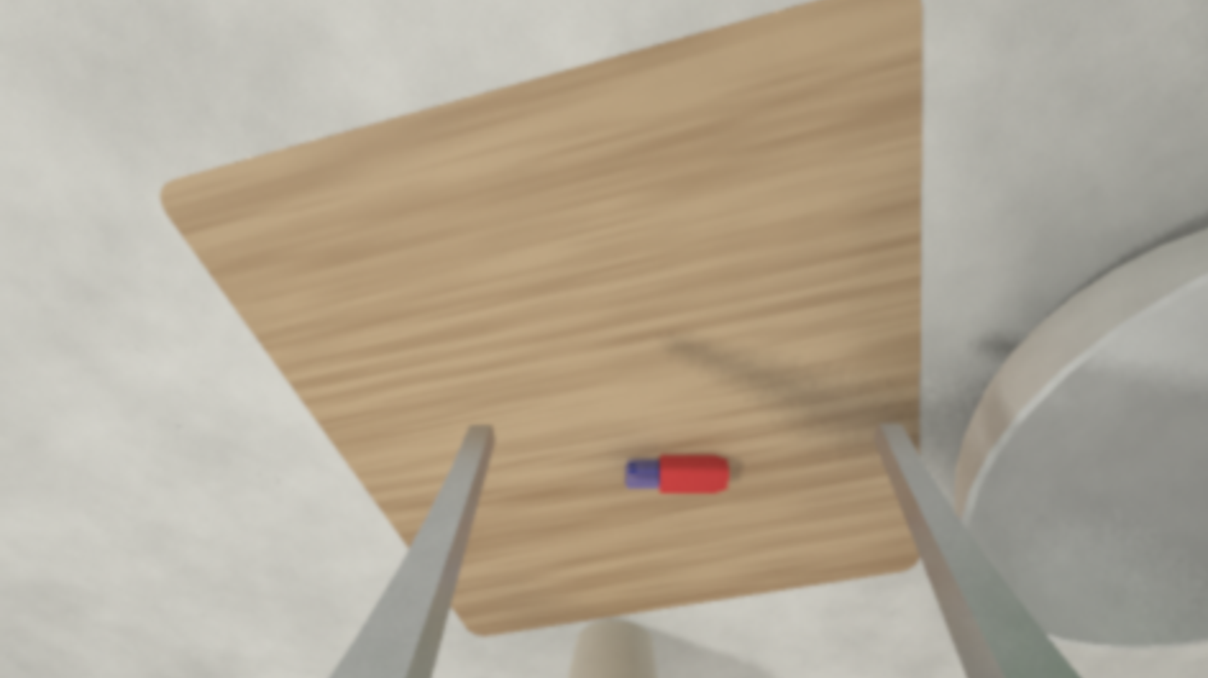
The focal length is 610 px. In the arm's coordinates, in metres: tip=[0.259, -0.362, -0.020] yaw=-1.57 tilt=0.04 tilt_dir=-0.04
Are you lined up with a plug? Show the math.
Plug: pixel (679, 474)
Going straight down, the gripper lands at: (675, 298)
Gap right in the picture ~ 0.003 m
Gap up in the picture ~ -0.081 m
Picture right, in the arm's axes = (cos(yaw), sin(yaw)) = (cos(-1.57), sin(-1.57)) = (0.001, -1.000)
Picture up, in the arm's axes = (-sin(yaw), cos(yaw)) = (1.000, 0.001)
Move = gap right * picture right + gap up * picture up = 0.003 * (0.001, -1.000) + (-0.081) * (1.000, 0.001) = (-0.081, -0.003) m
Goal = tip + move = (0.259, -0.362) + (-0.081, -0.003) = (0.178, -0.365) m
Length of the move = sqrt((-0.081)**2 + (-0.003)**2) = 0.081 m
Lined up (within 0.02 m)? 0.081 >= 0.02, so no
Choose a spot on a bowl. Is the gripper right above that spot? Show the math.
Bowl: pixel (1158, 446)
Going straight down, the gripper lands at: (675, 298)
Gap right in the picture ~ 0.217 m
Gap up in the picture ~ -0.071 m
Picture right, in the arm's axes = (cos(yaw), sin(yaw)) = (cos(-1.57), sin(-1.57)) = (0.001, -1.000)
Picture up, in the arm's axes = (-sin(yaw), cos(yaw)) = (1.000, 0.001)
Move = gap right * picture right + gap up * picture up = 0.217 * (0.001, -1.000) + (-0.071) * (1.000, 0.001) = (-0.071, -0.217) m
Goal = tip + move = (0.259, -0.362) + (-0.071, -0.217) = (0.188, -0.579) m
Length of the move = sqrt((-0.071)**2 + (-0.217)**2) = 0.228 m
Lined up (within 0.02 m)? 0.228 >= 0.02, so no
